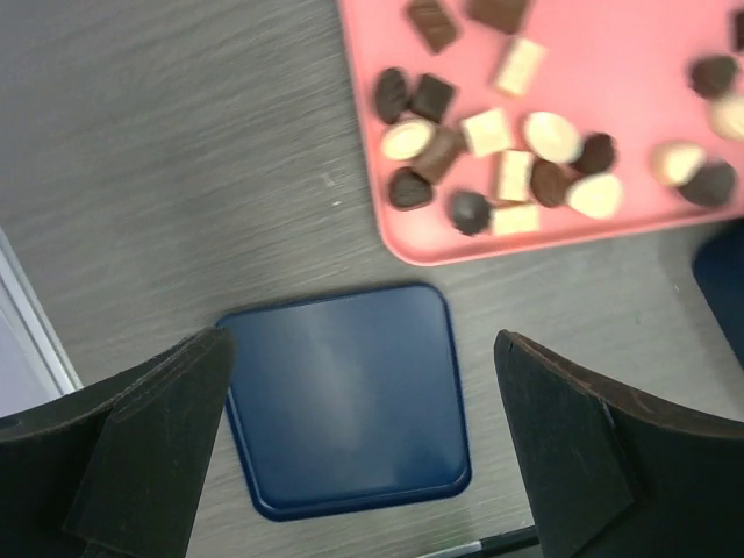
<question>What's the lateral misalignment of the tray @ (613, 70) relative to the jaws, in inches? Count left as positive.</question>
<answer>-6.6</answer>
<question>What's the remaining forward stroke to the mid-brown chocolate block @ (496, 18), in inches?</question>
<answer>9.2</answer>
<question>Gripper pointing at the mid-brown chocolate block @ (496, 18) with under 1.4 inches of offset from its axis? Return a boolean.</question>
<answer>False</answer>
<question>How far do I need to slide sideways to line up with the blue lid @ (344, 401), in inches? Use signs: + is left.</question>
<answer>+0.7</answer>
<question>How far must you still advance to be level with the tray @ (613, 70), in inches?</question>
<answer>8.8</answer>
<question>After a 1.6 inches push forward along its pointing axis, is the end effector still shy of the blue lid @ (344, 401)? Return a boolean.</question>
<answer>True</answer>
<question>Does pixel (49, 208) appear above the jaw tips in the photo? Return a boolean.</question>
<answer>True</answer>
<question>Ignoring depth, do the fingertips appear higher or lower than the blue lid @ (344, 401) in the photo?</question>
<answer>Higher</answer>
